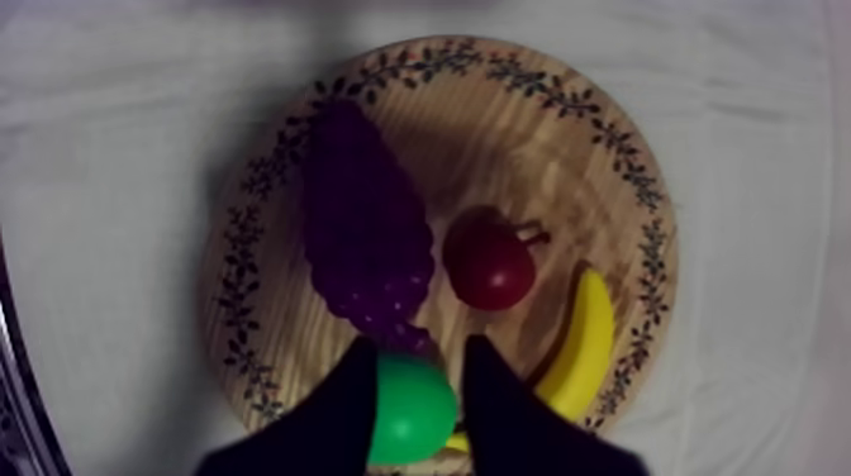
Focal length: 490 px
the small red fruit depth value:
25.3 cm
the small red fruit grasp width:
5.5 cm
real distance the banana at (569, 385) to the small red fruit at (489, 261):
10.1 cm
